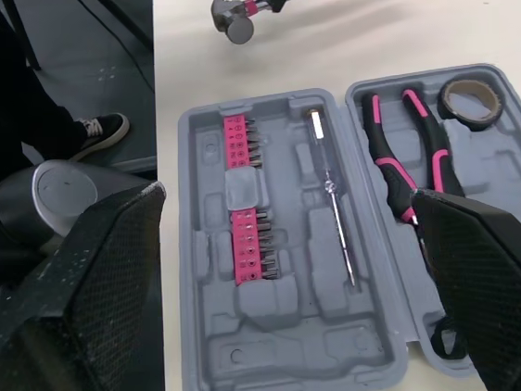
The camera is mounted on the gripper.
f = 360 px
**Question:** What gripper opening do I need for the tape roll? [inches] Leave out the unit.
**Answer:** 1.7

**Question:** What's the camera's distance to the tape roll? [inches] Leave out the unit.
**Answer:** 10.3

